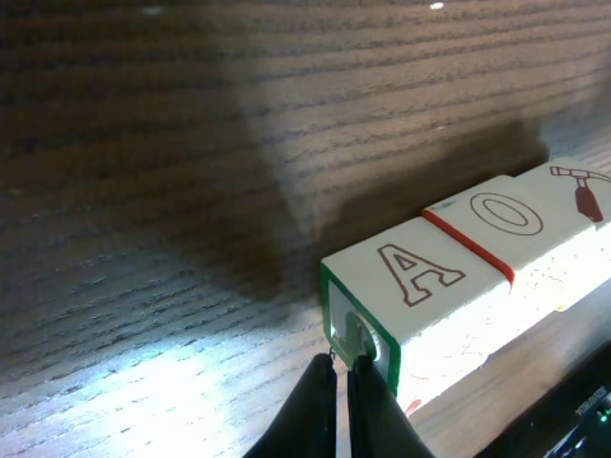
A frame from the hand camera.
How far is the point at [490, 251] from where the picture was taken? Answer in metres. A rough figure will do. 0.09 metres.
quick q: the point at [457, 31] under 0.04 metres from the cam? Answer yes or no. No.
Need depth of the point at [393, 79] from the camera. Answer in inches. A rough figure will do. 3 inches.
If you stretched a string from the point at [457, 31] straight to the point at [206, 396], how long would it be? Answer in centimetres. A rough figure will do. 10 centimetres.
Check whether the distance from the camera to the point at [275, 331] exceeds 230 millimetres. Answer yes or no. No.
